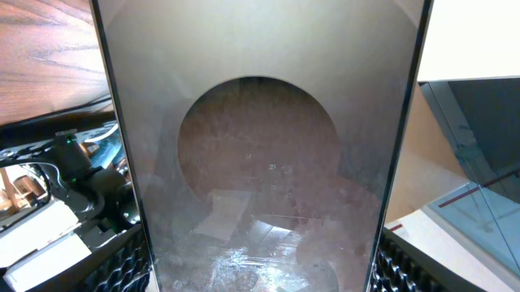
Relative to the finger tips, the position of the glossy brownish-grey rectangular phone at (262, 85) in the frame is higher.
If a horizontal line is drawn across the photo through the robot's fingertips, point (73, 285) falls below it.
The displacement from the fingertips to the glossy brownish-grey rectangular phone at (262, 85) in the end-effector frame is 0.1 centimetres to the right, 5.6 centimetres up and 0.0 centimetres back.
